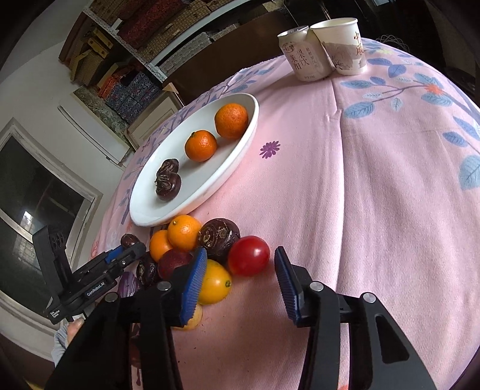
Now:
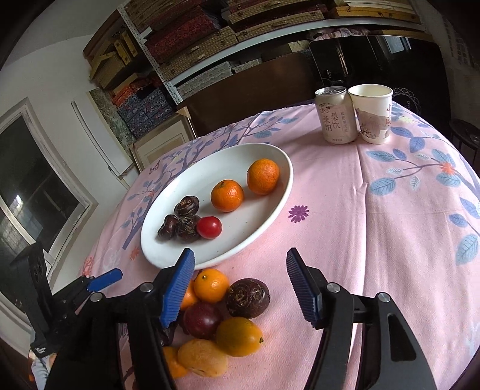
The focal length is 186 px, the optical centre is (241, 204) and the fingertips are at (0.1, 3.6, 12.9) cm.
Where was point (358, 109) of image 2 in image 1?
[324, 43]
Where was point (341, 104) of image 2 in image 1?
[304, 40]
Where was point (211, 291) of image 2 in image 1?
[182, 236]
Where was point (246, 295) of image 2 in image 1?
[212, 235]
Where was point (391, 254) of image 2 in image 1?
[374, 176]
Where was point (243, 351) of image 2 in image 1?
[212, 298]
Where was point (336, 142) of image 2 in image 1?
[309, 79]
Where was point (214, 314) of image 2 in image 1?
[184, 259]
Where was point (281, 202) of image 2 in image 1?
[243, 137]
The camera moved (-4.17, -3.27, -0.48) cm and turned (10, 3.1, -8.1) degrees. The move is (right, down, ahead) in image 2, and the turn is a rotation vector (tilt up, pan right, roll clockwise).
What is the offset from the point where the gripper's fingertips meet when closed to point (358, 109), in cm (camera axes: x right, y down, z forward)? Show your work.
In image 1: (324, 43)
Lens distortion: too large to triangulate
Depth ≈ 21.0 cm
Right of the camera ≈ 17.6 cm
Down from the camera ≈ -14.2 cm
From the fingertips = (right, down, depth) − fingertips = (17.6, -14.2, 21.0) − (0.1, 3.6, 12.9) = (17.5, -17.8, 8.1) cm
Between the fingers? no
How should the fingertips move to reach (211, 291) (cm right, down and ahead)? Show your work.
In image 1: (182, 236)
Lens distortion: small
Corrected for the turn = (182, 236) rotated by (-10, -3.1, 8.1) degrees = (161, 262)
Disparity in x = 161 − 211 = -50 px
Pixels from centre = 161 − 241 = -80 px
Depth = (focal length × move right − pixels from centre × move ahead) ÷ disparity = (186 × (-4.17) − (-80) × (-0.48)) ÷ (-50) = (-775.62 − 38.4) ÷ (-50) = -814.02 ÷ (-50) = 16.3 cm
Right of the camera ≈ -2.8 cm
Down from the camera ≈ 8.3 cm
From the fingertips = (right, down, depth) − fingertips = (-2.8, 8.3, 16.3) − (0.1, 3.6, 12.9) = (-2.9, 4.7, 3.4) cm
Between the fingers? no
